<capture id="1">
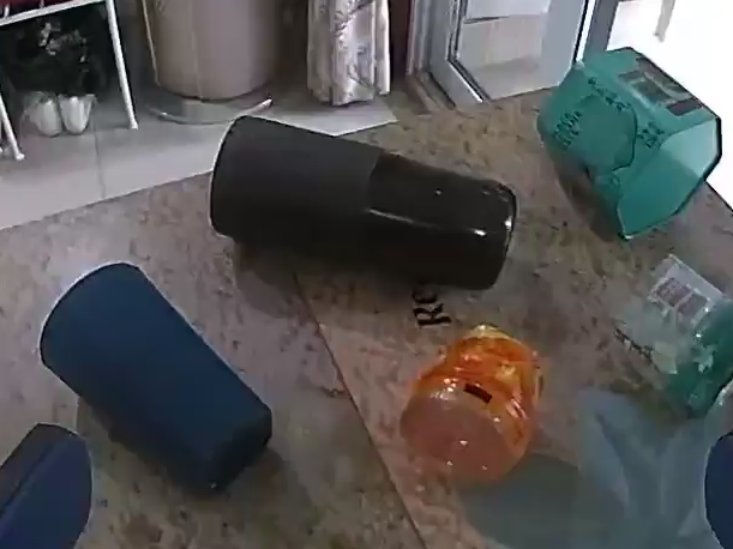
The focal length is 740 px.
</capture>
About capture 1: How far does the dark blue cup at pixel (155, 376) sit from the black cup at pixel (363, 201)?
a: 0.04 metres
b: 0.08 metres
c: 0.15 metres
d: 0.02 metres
c

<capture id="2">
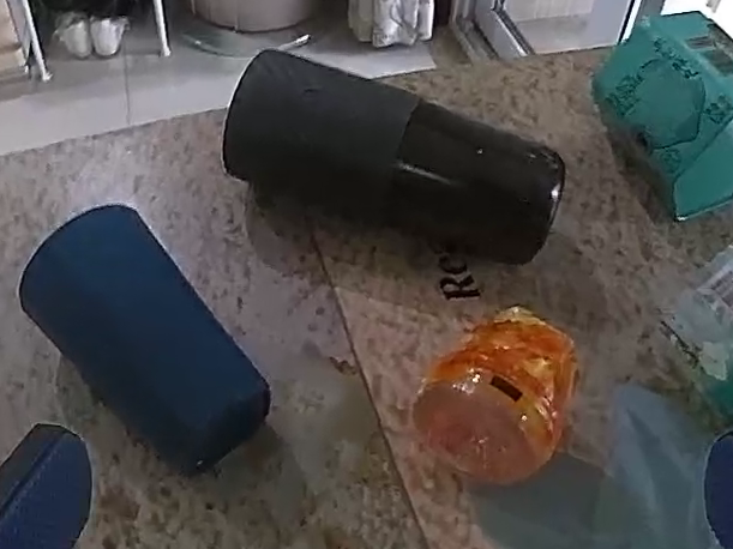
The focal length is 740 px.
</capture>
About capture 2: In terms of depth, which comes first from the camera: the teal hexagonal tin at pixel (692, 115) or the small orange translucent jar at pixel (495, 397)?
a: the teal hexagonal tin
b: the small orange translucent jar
b

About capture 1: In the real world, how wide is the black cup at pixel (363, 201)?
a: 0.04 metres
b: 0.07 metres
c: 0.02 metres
b

